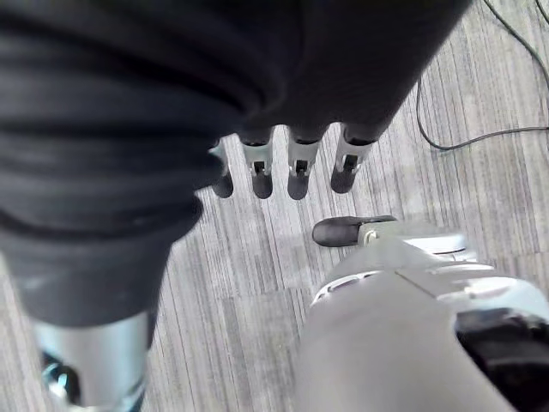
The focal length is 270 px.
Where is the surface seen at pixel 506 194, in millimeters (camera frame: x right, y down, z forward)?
(521, -51, 573)

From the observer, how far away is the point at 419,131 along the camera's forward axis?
1.923 ft

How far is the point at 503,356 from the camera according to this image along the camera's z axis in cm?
9.6

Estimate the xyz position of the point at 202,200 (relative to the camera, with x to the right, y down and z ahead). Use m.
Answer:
(-0.144, -0.043, 0.651)

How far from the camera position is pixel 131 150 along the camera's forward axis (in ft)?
0.158

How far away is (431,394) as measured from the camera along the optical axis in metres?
0.089

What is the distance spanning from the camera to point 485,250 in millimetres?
582

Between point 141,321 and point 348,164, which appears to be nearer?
point 141,321

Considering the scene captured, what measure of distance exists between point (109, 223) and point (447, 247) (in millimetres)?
283

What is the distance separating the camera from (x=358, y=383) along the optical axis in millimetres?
104

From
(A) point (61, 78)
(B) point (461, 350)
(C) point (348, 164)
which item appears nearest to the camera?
(A) point (61, 78)

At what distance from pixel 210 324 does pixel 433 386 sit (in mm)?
678

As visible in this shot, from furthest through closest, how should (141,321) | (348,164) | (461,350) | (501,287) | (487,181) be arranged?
(487,181), (348,164), (501,287), (461,350), (141,321)

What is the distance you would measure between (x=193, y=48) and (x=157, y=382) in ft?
3.014

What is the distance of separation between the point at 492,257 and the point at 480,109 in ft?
1.046

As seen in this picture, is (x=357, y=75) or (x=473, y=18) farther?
(x=473, y=18)

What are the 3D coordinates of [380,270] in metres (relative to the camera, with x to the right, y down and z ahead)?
(0.077, 0.034, 0.176)

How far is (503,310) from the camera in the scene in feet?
0.363

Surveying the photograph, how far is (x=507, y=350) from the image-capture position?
9.7cm

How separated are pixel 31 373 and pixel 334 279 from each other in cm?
95.8

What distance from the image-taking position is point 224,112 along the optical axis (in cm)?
5.7

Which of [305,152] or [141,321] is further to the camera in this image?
[305,152]

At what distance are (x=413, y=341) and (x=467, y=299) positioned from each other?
0.034m
